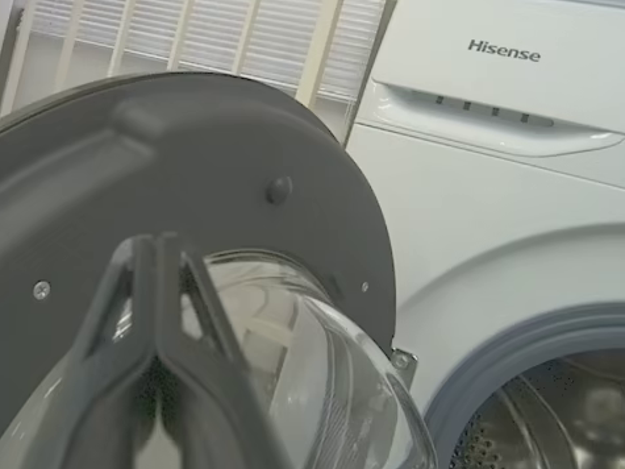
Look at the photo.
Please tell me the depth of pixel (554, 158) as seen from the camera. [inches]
approximately 21 in

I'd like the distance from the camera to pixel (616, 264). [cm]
approximately 54 cm

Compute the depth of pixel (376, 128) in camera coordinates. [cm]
approximately 58 cm

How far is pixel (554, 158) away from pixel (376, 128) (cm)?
approximately 14 cm

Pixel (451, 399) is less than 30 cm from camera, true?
no

